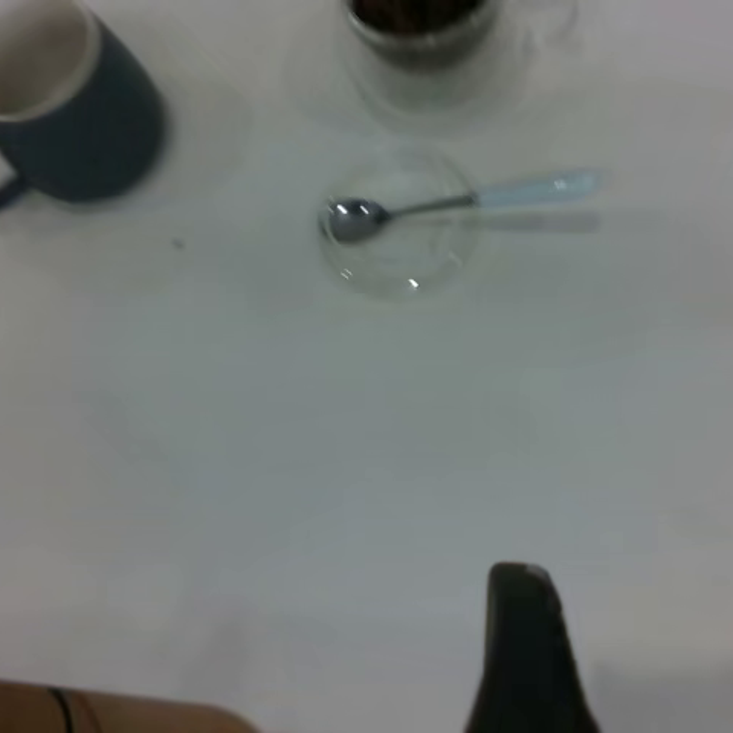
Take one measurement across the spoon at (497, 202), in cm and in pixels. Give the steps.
True size ~ 14.7 cm
Edges: (323, 224), (594, 191)
Size in pixels = sqrt((594 - 323)**2 + (224 - 191)**2) = 273 px
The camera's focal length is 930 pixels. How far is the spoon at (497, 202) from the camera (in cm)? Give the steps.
Depth = focal length * true size / size in pixels = 930 * 14.7 / 273 = 50.1 cm
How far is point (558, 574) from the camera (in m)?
0.435
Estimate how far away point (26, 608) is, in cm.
48.3
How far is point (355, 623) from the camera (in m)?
0.447
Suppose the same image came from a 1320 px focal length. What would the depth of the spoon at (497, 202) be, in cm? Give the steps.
Depth = focal length * true size / size in pixels = 1320 * 14.7 / 273 = 71.1 cm
